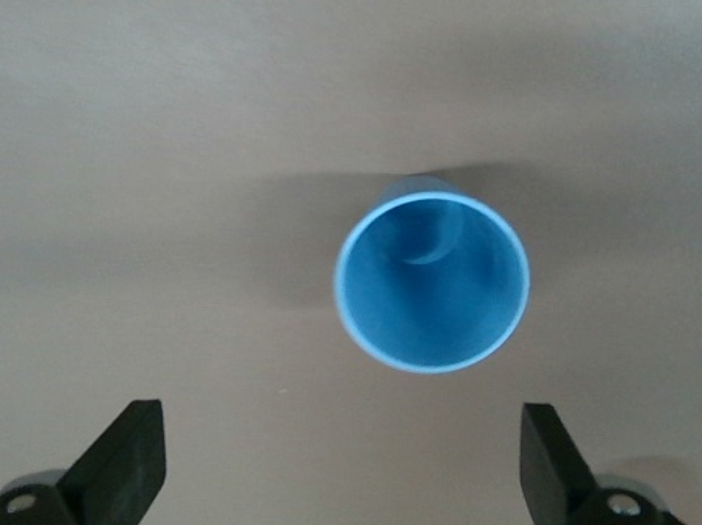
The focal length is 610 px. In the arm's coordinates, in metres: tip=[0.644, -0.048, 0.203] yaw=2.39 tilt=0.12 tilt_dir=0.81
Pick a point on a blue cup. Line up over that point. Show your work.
Blue cup: pixel (432, 266)
Where the gripper would land: (357, 290)
Error right in the image ≈ 0.042 m
Error up in the image ≈ -0.014 m (measured parallel to the ground, though from here the point appears above the landing spot)
Image right, in the arm's axes = (cos(yaw), sin(yaw)) = (cos(2.39), sin(2.39)) = (-0.731, 0.683)
Image up, in the arm's axes = (-sin(yaw), cos(yaw)) = (-0.683, -0.731)
Move = error right × image right + error up × image up = 0.042 × (-0.731, 0.683) + (-0.014) × (-0.683, -0.731) = (-0.021, 0.039) m
Target = tip + move = (0.644, -0.048) + (-0.021, 0.039) = (0.623, -0.009) m
Distance to move = √((-0.021)² + 0.039²) = 0.044 m
Already lined up (within 0.02 m)? 0.044 ≥ 0.02, so no
